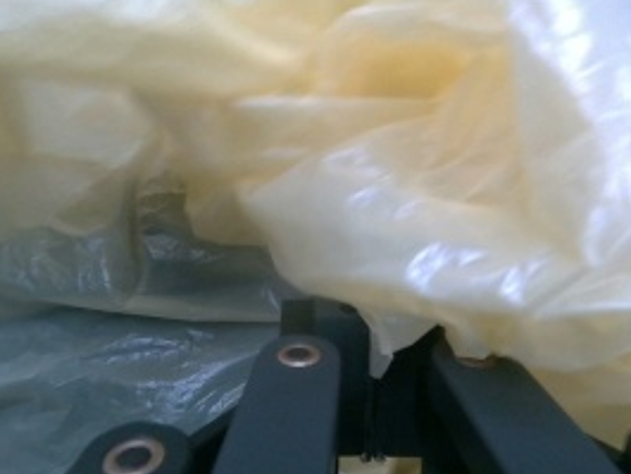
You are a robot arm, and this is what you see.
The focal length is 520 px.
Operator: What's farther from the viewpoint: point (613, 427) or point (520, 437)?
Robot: point (613, 427)
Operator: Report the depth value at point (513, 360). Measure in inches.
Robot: around 3.1 in
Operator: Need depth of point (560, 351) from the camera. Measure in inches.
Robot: around 3.0 in
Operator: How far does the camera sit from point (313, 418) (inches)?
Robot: around 2.5 in
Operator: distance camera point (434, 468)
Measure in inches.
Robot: around 3.1 in
